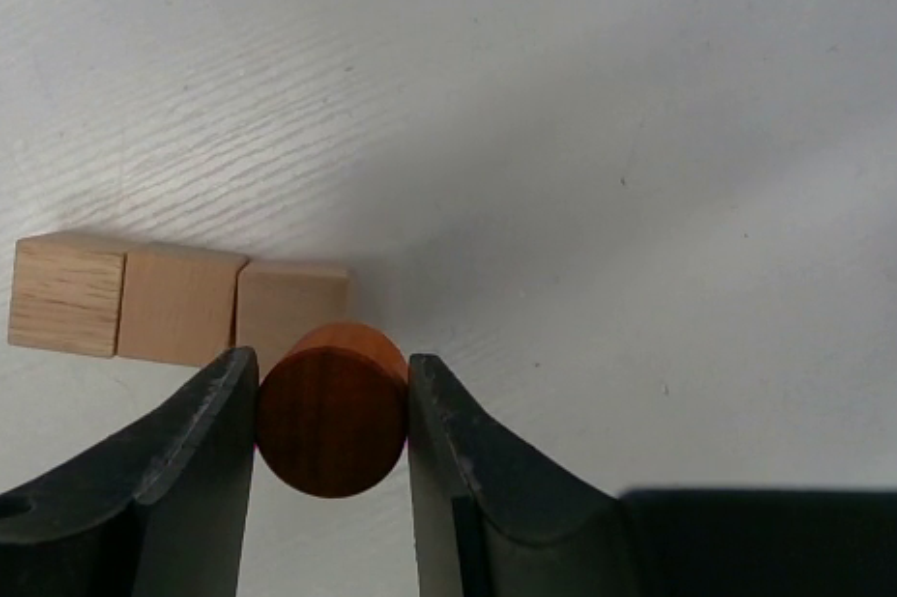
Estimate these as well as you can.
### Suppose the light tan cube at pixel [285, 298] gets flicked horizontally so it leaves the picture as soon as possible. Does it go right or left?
left

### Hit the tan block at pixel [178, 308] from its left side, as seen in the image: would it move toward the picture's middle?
yes

